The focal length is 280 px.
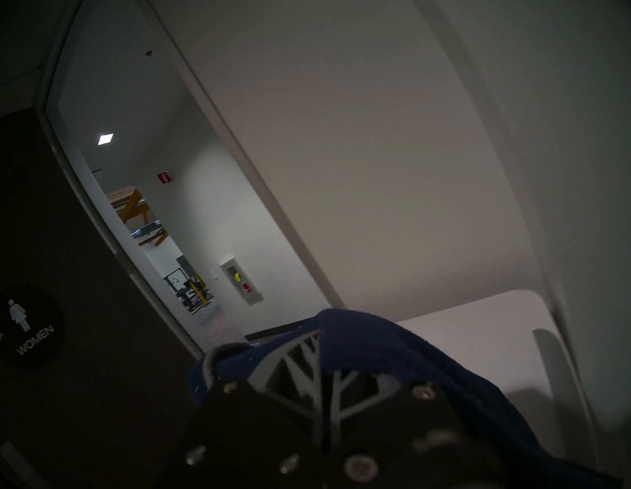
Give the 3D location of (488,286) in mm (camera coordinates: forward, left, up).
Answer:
(519, -350, -83)

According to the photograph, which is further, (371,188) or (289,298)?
(289,298)

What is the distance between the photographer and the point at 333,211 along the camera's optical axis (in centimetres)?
59.7

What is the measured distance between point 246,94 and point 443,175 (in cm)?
42.3

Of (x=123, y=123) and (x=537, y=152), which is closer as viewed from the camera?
(x=537, y=152)

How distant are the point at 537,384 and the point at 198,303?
15.778 feet

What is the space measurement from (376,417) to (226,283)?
3477 mm

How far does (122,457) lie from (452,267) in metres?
1.241

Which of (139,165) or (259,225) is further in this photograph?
(139,165)

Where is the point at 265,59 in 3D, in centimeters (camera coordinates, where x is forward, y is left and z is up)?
(51.0, 9.8, 35.8)

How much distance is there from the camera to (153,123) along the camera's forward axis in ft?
8.143

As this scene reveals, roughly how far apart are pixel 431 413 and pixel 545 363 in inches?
13.57

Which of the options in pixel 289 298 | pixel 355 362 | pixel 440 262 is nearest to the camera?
pixel 355 362

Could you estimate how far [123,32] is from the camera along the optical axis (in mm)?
1258

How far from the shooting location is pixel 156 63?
5.856ft

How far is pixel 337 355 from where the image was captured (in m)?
0.095

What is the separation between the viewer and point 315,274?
2.276 feet

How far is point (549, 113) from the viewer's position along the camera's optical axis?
0.166 m

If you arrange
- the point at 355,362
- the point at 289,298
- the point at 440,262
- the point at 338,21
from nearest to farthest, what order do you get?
the point at 355,362
the point at 338,21
the point at 440,262
the point at 289,298

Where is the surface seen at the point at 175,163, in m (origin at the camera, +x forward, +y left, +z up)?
(2.826, 1.471, 0.850)

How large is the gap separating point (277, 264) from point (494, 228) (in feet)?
8.069

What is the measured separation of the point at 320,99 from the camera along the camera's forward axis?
19.88 inches

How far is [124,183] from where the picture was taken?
3.214 meters
